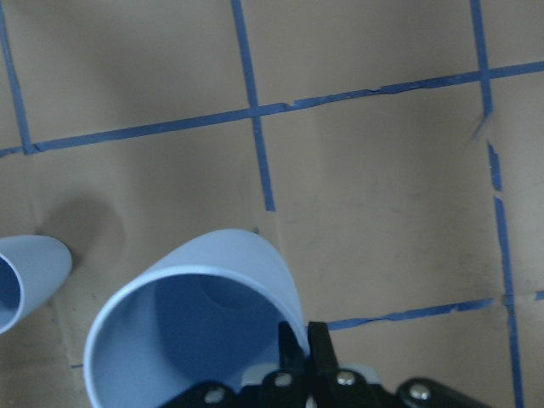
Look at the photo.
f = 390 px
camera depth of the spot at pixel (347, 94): 39.9 centimeters
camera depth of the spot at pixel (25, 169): 41.1 centimeters
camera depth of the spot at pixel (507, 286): 41.8 centimeters
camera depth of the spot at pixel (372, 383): 11.9 centimeters
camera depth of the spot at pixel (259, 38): 39.4 centimeters
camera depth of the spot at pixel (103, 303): 42.7 centimeters
